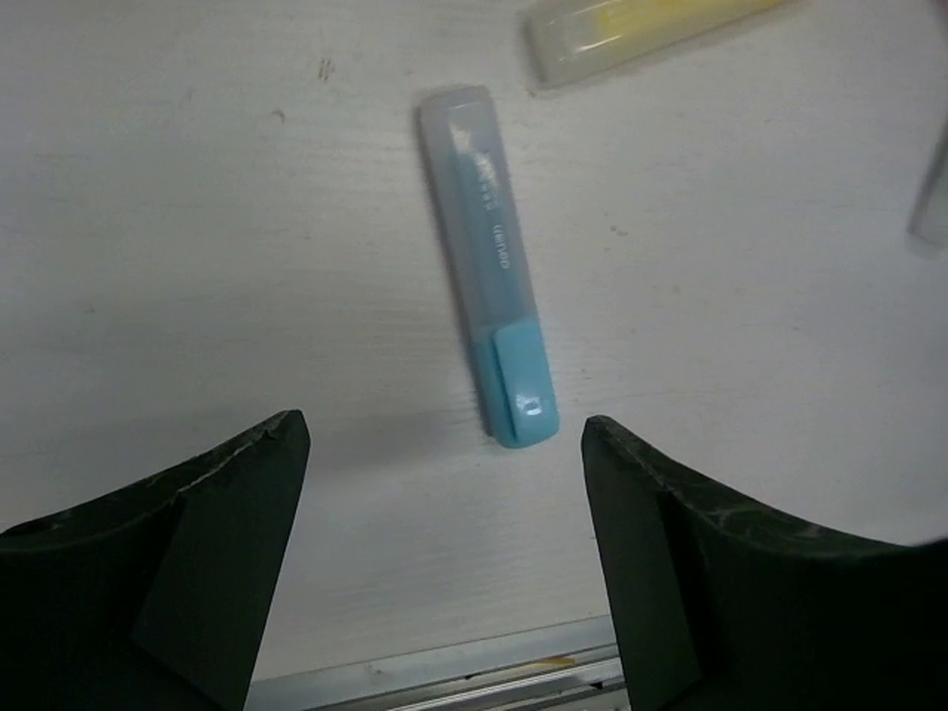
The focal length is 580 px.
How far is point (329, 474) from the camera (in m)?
0.20
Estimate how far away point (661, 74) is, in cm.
20.2
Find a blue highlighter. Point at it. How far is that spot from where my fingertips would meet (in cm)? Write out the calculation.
Where the fingertips would meet: pixel (442, 426), depth ≈ 14.9 cm
Blue highlighter: pixel (459, 119), depth ≈ 18.4 cm
Ahead = object depth - fingertip depth = 18.4 - 14.9 = 3.5 cm
Right of the fingertips ≈ 0.4 cm
Down from the fingertips ≈ -9.4 cm
Total distance = √(ahead² + right² + down²) = √(3.5² + 0.4² + (-9.4)²) = 10.0 cm
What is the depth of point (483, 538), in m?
0.22
